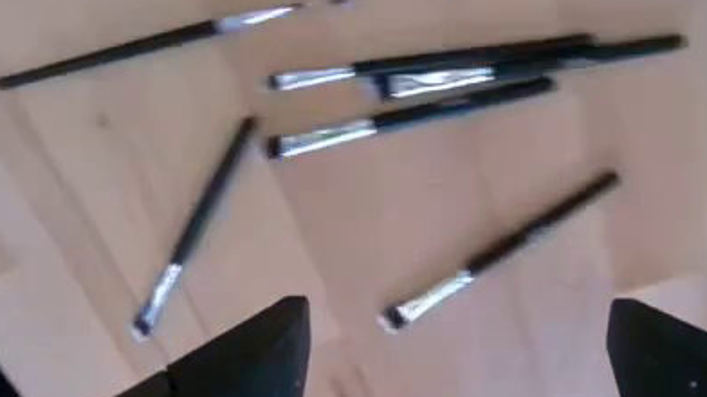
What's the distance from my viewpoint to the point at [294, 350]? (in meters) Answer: 0.096 m or so.
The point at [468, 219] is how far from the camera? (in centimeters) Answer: Close to 27.8 cm.
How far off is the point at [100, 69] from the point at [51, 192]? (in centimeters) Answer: Roughly 6.7 cm.
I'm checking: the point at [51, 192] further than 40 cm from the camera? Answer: No
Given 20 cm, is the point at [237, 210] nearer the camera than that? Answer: No
